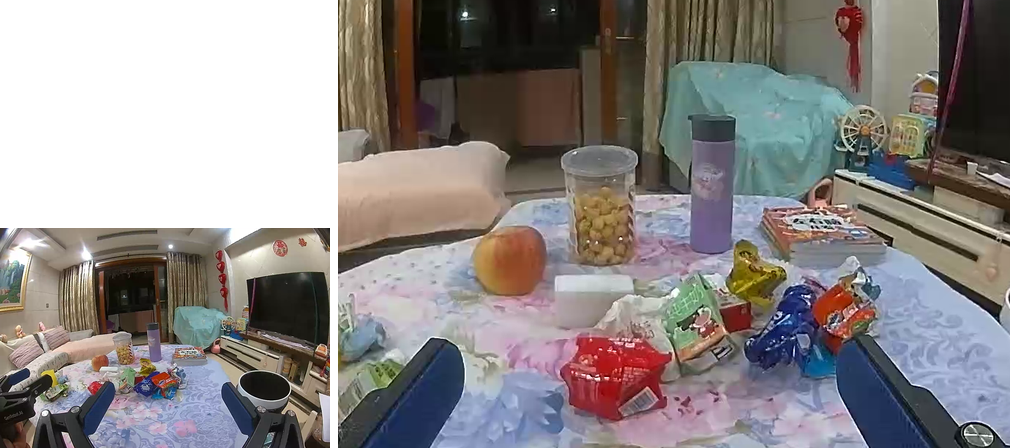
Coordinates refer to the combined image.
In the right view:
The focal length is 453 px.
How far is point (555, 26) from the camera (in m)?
3.427
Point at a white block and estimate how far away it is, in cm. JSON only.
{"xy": [594, 298], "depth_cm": 43.7}
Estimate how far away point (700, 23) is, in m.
2.761
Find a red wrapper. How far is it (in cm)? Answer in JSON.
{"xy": [613, 376], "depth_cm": 31.3}
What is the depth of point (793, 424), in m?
0.310
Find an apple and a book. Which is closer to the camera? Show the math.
Apple: at (507, 257), depth ≈ 50.3 cm
Book: at (818, 230), depth ≈ 64.8 cm
Compare the depths: 50.3 < 64.8
Closer to the camera: apple
